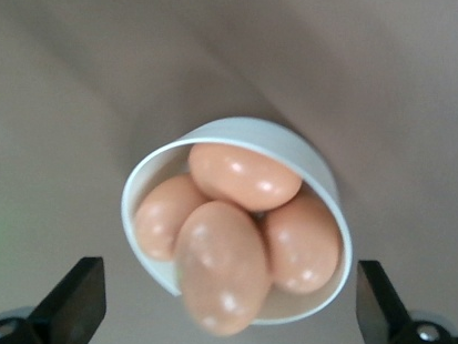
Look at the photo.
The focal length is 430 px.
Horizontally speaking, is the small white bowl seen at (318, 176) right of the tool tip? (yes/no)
Yes
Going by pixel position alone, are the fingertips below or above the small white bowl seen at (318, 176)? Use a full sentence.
The fingertips appear below the small white bowl seen at (318, 176) in the photo.
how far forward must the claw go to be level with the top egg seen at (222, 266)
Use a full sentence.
The along-axis distance from the fingertips to the top egg seen at (222, 266) works out to 3 cm.
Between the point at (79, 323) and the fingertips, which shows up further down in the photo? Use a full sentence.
In the photo, the point at (79, 323) appears further down.
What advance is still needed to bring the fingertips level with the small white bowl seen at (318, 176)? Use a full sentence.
Projected onto the approach axis, the distance from the fingertips to the small white bowl seen at (318, 176) comes to 5 cm.
